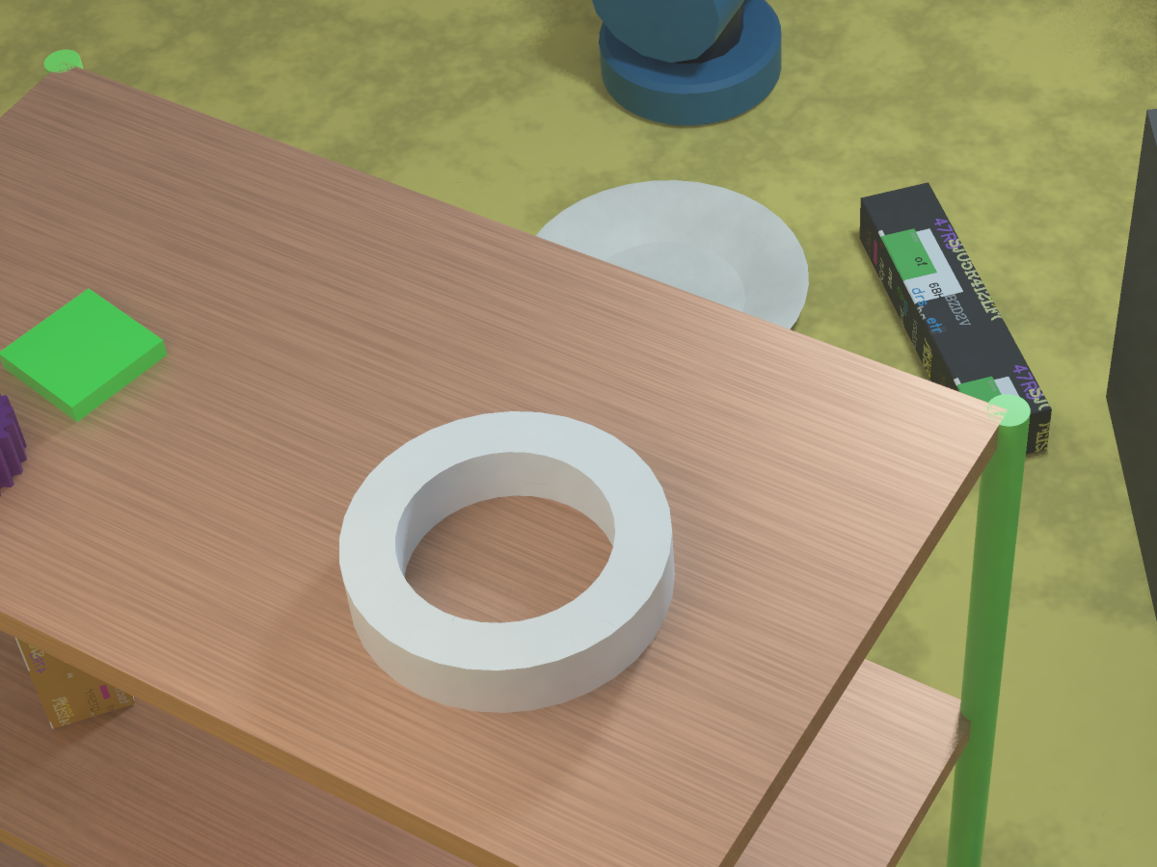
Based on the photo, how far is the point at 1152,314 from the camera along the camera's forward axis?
124.6 cm

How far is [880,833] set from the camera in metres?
0.973

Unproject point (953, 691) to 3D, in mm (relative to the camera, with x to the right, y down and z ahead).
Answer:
(199, 137, 1262)

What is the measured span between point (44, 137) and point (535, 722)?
14.88 inches

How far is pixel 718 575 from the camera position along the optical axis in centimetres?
82.9

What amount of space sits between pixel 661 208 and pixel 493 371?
2.044ft

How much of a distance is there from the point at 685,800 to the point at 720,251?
0.760 meters

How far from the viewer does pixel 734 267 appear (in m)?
1.481

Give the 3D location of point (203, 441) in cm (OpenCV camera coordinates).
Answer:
(-14.0, 0.3, 88.8)

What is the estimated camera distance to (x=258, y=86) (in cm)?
163.8

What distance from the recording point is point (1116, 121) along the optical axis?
5.096ft

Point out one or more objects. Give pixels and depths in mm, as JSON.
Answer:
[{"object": "tile", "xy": [83, 354], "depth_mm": 912}]

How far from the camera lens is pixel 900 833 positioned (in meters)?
0.972

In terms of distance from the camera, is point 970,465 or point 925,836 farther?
point 925,836

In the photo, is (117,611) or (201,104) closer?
(117,611)

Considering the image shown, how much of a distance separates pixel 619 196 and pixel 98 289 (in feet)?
2.003

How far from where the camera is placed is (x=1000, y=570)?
36.58 inches
